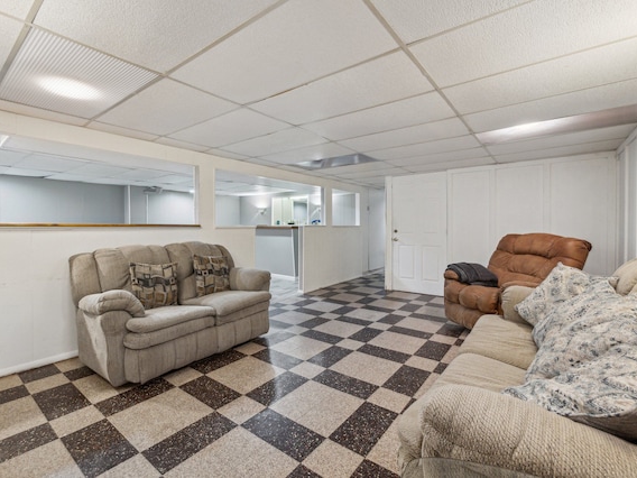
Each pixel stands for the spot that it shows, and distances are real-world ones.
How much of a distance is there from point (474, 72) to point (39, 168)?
5.73 m

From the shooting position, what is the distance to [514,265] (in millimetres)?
3828

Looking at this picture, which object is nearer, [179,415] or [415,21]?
[415,21]

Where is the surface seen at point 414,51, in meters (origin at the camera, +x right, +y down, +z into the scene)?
(0.52, -1.02, 1.73)

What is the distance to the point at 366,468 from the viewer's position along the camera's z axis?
1491mm

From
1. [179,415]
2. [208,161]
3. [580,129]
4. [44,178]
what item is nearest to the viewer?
[179,415]

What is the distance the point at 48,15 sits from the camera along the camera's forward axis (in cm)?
133

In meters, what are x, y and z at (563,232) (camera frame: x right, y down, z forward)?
(3.32, -0.08, 4.43)

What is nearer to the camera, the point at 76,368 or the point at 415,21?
the point at 415,21

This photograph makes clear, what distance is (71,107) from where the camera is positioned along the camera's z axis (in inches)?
90.8

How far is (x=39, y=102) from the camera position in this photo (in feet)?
7.28

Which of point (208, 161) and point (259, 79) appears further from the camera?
point (208, 161)

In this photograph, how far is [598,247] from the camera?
4.25 metres

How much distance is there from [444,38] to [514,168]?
381 cm

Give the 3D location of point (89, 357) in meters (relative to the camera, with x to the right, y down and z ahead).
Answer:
(-1.80, 0.93, 2.35)

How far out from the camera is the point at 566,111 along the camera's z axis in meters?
2.67

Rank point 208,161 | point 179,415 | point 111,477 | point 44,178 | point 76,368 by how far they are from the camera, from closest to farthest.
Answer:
point 111,477 → point 179,415 → point 76,368 → point 208,161 → point 44,178

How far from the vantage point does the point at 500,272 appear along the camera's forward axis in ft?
12.7

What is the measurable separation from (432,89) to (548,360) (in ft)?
5.83

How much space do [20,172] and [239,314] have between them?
4.85 m

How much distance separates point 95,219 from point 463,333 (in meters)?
7.06

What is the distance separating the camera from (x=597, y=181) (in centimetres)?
421

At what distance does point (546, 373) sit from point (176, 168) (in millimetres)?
4323
